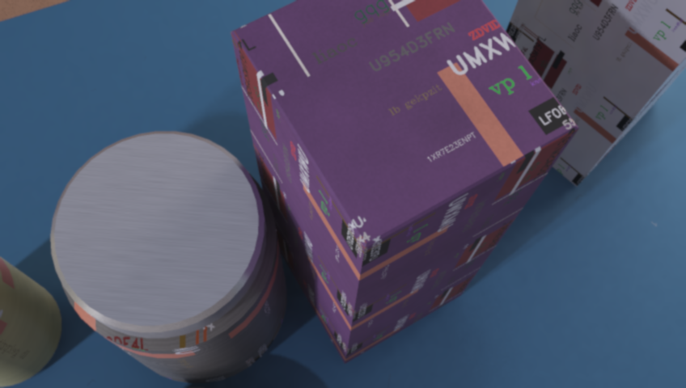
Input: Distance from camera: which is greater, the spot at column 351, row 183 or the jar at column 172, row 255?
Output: The jar at column 172, row 255.
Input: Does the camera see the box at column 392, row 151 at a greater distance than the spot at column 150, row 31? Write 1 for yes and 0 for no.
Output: 0
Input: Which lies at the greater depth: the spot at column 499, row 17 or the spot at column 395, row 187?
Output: The spot at column 499, row 17.
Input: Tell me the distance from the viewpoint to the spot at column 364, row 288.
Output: 24.7 centimeters.
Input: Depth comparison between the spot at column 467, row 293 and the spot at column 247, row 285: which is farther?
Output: The spot at column 467, row 293.
